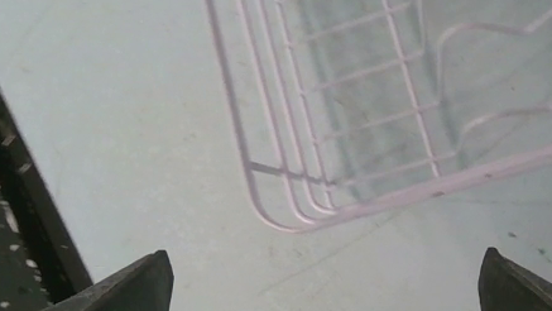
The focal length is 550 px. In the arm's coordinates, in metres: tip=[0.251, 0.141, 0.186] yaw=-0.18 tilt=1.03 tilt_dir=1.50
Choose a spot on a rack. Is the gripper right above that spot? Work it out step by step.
Rack: at (437, 75)
Spot straight below the gripper: (379, 270)
Gap right in the image ≈ 0.036 m
Gap up in the image ≈ 0.114 m
Image right, in the arm's axes = (cos(yaw), sin(yaw)) = (cos(-0.18), sin(-0.18)) = (0.984, -0.179)
Image up, in the arm's axes = (-sin(yaw), cos(yaw)) = (0.179, 0.984)
Move = gap right × image right + gap up × image up = 0.036 × (0.984, -0.179) + 0.114 × (0.179, 0.984) = (0.056, 0.106) m
Goal = tip + move = (0.251, 0.141) + (0.056, 0.106) = (0.307, 0.247) m
Length of the move = √(0.056² + 0.106²) = 0.120 m
Lined up (within 0.02 m)? 0.120 ≥ 0.02, so no
